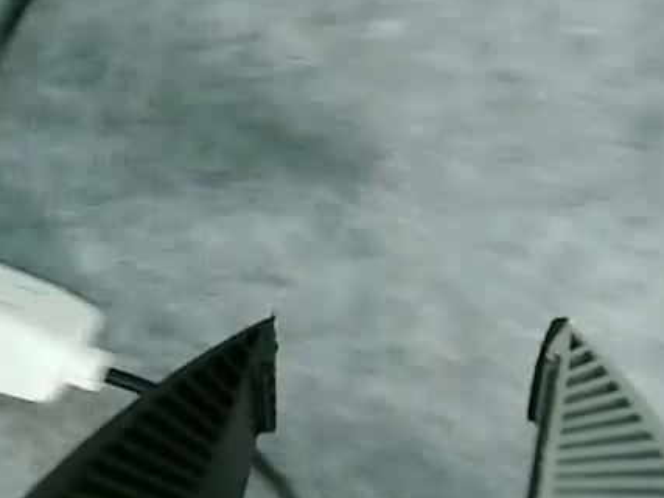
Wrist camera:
Q1. Find the distance between pixel column 517, row 17 and the camera. (Unit: centimeters)
A1. 16.0 centimetres

Q2. Give me the depth of pixel column 425, row 123. (Unit: centimeters)
A2. 16.7 centimetres

Q3. I want to know how far pixel column 646, row 151 is from the camera. (Unit: centimeters)
A3. 16.3 centimetres

Q4. distance camera pixel column 484, row 380
(Unit: centimeters)
A4. 17.9 centimetres

Q5. Could you estimate how far pixel column 44, row 304 is from the camera (centimeters)?
A5. 18.0 centimetres

Q6. Quick one: depth of pixel column 165, row 181 (centimeters)?
A6. 17.7 centimetres

